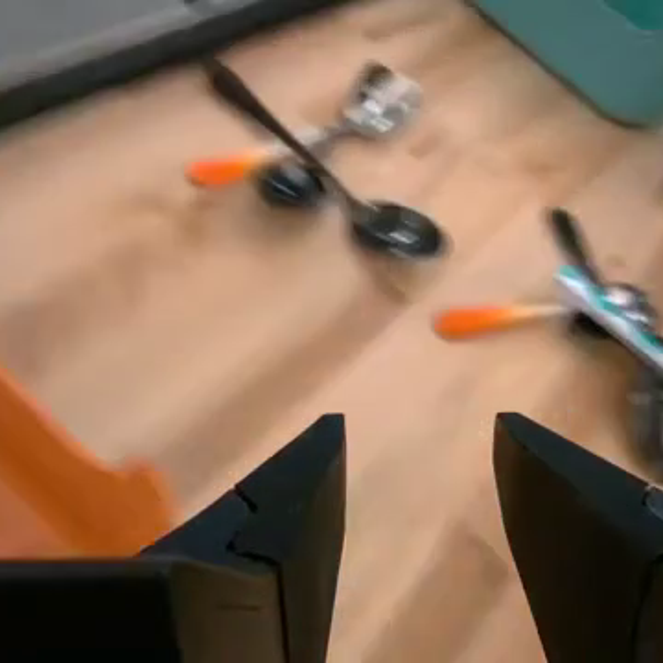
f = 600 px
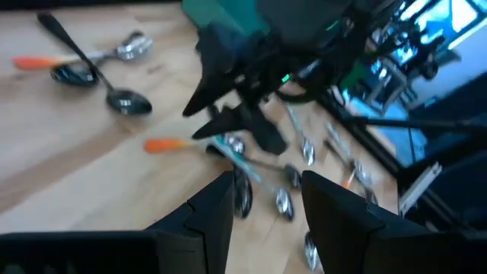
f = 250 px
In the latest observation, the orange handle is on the left.
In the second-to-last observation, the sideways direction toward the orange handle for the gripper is right.
